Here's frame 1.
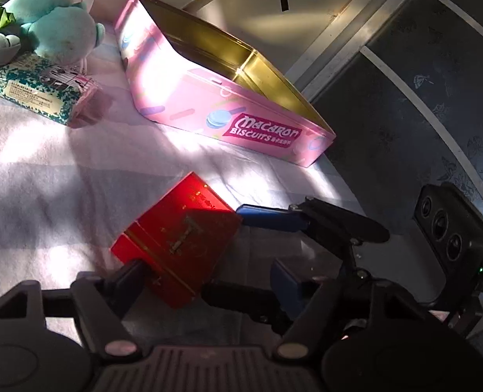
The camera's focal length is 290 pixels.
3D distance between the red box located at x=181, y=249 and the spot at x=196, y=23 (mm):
478
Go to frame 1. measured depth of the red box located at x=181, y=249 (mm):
164
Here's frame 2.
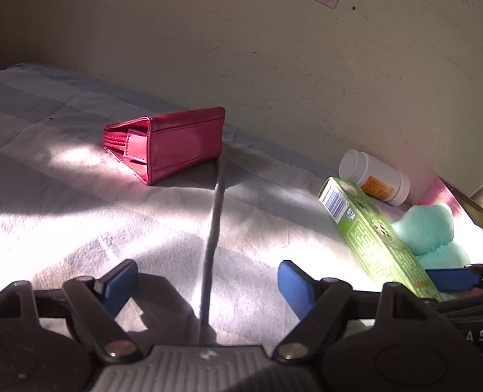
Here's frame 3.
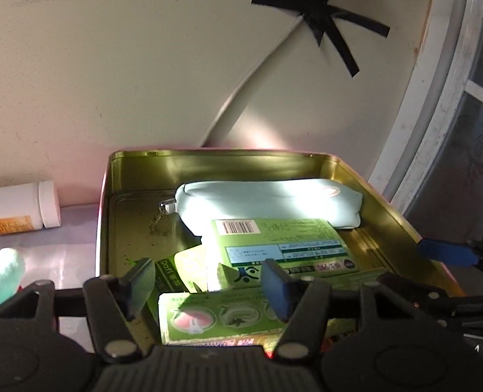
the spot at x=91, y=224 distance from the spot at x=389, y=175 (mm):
503
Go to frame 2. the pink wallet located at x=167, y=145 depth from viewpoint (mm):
221
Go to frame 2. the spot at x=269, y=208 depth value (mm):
259
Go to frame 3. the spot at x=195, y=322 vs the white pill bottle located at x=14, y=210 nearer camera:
spot at x=195, y=322
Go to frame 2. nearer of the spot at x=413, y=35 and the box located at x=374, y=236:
box located at x=374, y=236
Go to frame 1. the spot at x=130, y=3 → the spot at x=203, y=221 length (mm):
362
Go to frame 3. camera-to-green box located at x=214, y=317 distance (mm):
170
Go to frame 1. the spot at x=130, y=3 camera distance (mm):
340
